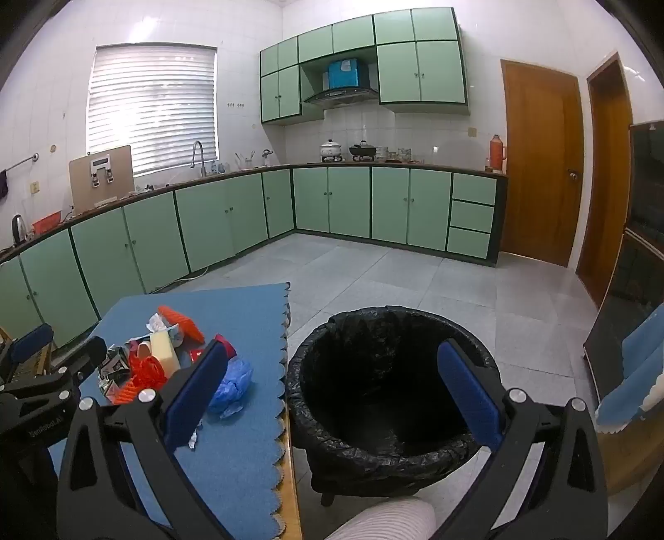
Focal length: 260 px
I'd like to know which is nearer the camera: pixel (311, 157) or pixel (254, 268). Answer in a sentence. It's pixel (254, 268).
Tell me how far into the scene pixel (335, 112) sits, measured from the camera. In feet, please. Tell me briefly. About 8.3 ft from the camera.
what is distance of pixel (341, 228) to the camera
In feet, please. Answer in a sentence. That's 8.2 ft.
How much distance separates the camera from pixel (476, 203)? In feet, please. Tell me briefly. Close to 5.6 ft.
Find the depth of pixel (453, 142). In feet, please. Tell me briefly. About 6.7 ft.
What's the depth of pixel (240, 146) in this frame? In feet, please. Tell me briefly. 8.1 ft, roughly.
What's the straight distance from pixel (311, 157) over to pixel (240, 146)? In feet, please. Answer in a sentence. The distance is about 2.9 ft.
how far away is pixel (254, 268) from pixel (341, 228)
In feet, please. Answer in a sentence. That's roughly 3.2 ft.
